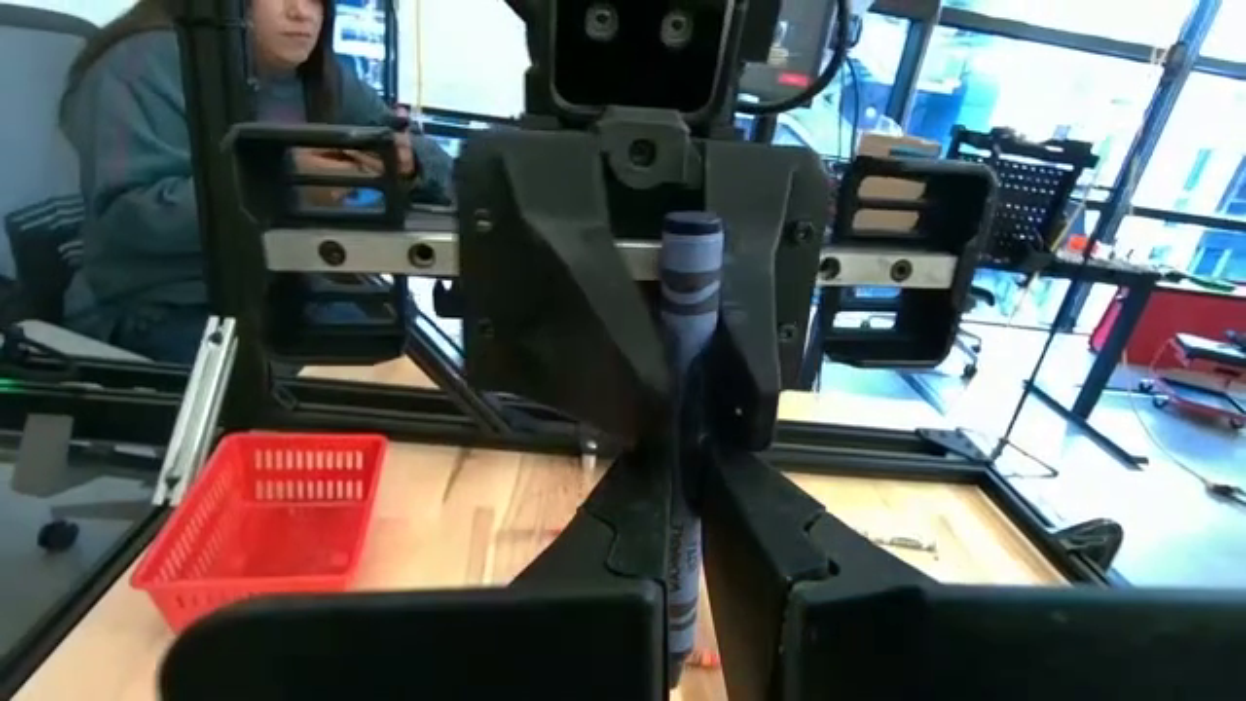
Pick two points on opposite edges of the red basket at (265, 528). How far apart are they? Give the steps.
Physical size ≈ 15.1 cm
Opposite edges: (150, 546), (373, 491)
Size in the image = √((373 − 150)² + (546 − 491)²) = 230 px
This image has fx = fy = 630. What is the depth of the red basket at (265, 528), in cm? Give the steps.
Distance from the camera = focal length × physical size ÷ size in the image = 630 × 15.1 ÷ 230 = 41.4 cm
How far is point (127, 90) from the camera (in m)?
0.924
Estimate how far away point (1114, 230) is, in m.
3.752
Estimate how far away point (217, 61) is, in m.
0.448
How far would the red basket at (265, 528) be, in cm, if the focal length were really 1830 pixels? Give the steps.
Distance from the camera = focal length × physical size ÷ size in the image = 1830 × 15.1 ÷ 230 = 120.1 cm
